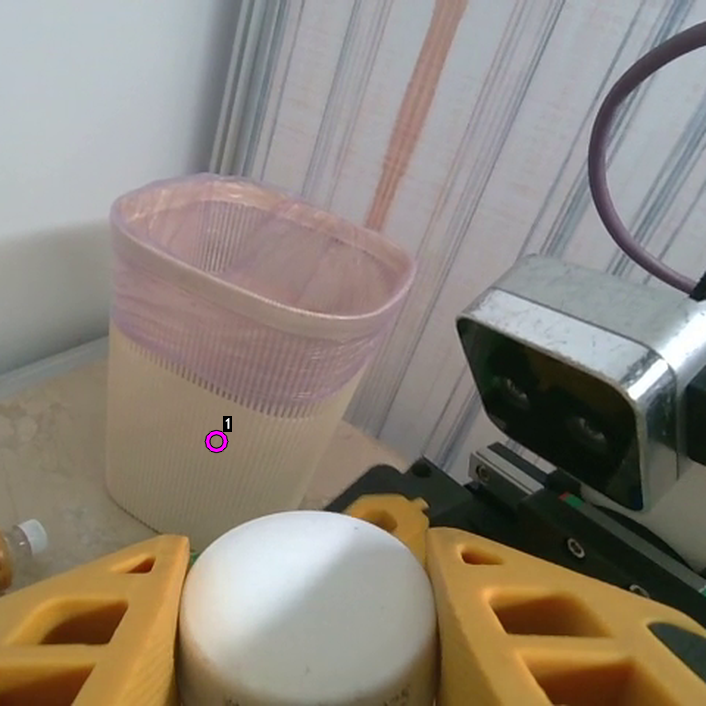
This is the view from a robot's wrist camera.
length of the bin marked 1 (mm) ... 372
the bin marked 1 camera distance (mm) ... 488
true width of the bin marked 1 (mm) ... 214
